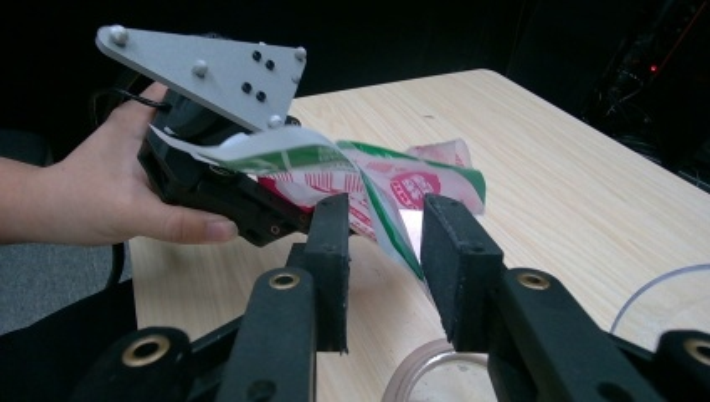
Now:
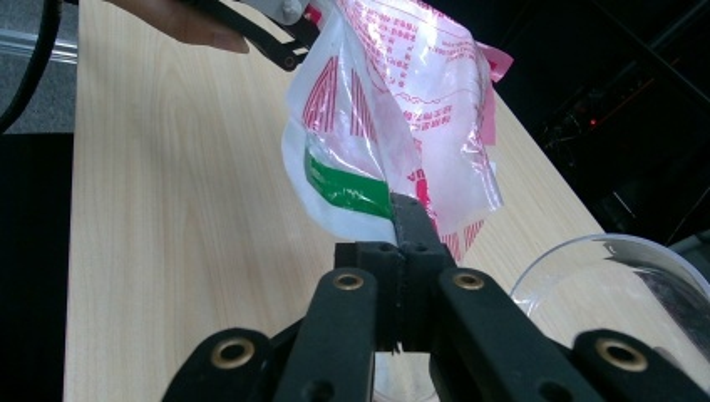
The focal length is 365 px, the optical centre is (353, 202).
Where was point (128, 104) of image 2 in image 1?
hidden
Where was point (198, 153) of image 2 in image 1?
[242, 266]
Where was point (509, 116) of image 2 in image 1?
[549, 108]
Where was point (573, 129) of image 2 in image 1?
[632, 84]
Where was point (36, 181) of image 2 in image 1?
[115, 335]
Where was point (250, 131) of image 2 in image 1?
hidden
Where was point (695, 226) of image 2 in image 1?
out of view
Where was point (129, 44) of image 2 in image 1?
hidden
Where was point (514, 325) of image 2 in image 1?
on the gripper
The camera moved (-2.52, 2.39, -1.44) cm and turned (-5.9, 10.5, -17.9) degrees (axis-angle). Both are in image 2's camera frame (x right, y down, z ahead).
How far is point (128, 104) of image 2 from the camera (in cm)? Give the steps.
Same point in image 1: hidden, so can't triangulate
Depth: about 29.1 cm
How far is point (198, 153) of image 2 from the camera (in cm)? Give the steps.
Same point in image 1: (242, 266)
Lens distortion: small
Corrected for the turn = (242, 266) rotated by (5.9, -10.5, 17.9) degrees = (156, 181)
Parallax in x = 156 - 198 = -42 px
Pixels from centre = 156 - 353 = -197 px
Depth = (focal length * move right - pixels from centre * move ahead) / parallax = (365 * (-2.52) - (-197) * (-1.44)) / (-42) = (-919.8 - 283.68) / (-42) = -1203.48 / (-42) = 28.7 cm
